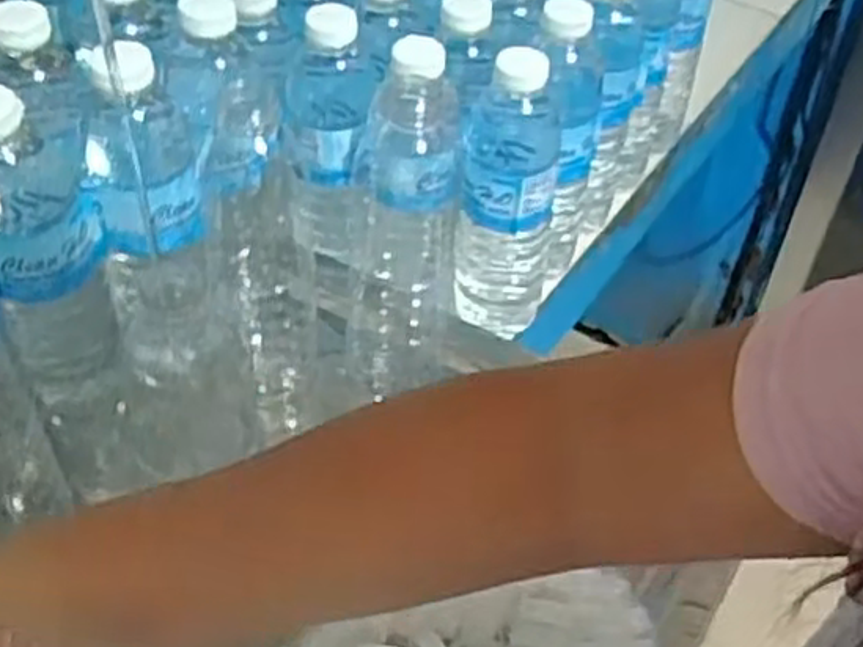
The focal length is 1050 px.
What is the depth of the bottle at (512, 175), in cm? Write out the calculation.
Edge pixels: (522, 46), (491, 334)
Real span ≈ 19.0 cm
Apparent span = √((522 − 491)² + (334 − 46)²) = 290 px
Depth = focal length × real span / apparent span = 1050 × 19.0 / 290 = 68.8 cm
